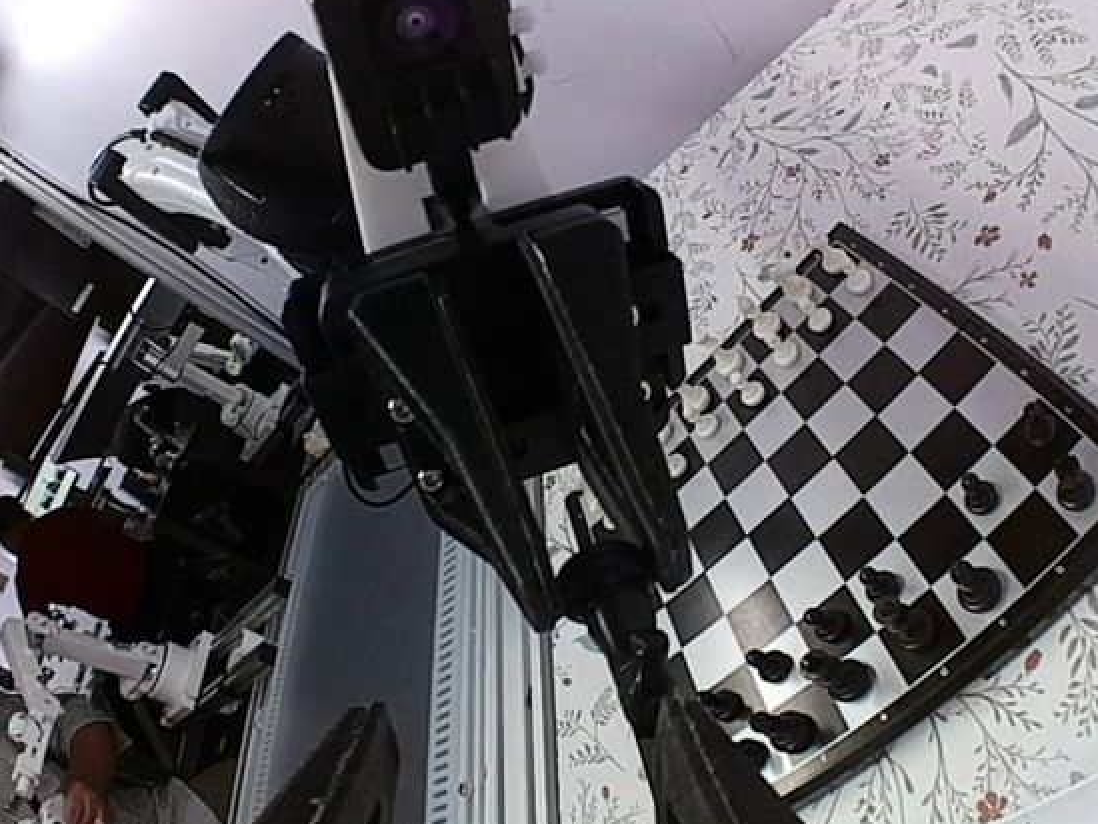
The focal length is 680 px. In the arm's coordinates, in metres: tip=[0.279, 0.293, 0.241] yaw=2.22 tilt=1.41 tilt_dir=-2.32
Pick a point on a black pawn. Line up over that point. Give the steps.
Black pawn: pixel (977, 581)
Spot straight below the gripper: (955, 820)
Gap right in the image ≈ 0.048 m
Gap up in the image ≈ 0.085 m
Image right, in the arm's axes = (cos(yaw), sin(yaw)) = (cos(2.22), sin(2.22)) = (-0.605, 0.797)
Image up, in the arm's axes = (-sin(yaw), cos(yaw)) = (-0.797, -0.605)
Move = gap right × image right + gap up × image up = 0.048 × (-0.605, 0.797) + 0.085 × (-0.797, -0.605) = (-0.097, -0.013) m
Goal = tip + move = (0.279, 0.293) + (-0.097, -0.013) = (0.182, 0.280) m
Length of the move = √((-0.097)² + (-0.013)²) = 0.098 m
Already lined up (within 0.02 m)? 0.098 ≥ 0.02, so no
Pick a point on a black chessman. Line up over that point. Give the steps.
Black chessman: pixel (791, 731)
Spot straight below the gripper: (955, 820)
Gap right in the image ≈ -0.051 m
Gap up in the image ≈ 0.063 m
Image right, in the arm's axes = (cos(yaw), sin(yaw)) = (cos(2.22), sin(2.22)) = (-0.605, 0.797)
Image up, in the arm's axes = (-sin(yaw), cos(yaw)) = (-0.797, -0.605)
Move = gap right × image right + gap up × image up = -0.051 × (-0.605, 0.797) + 0.063 × (-0.797, -0.605) = (-0.019, -0.079) m
Goal = tip + move = (0.279, 0.293) + (-0.019, -0.079) = (0.260, 0.214) m
Length of the move = √((-0.019)² + (-0.079)²) = 0.081 m
Already lined up (within 0.02 m)? 0.081 ≥ 0.02, so no
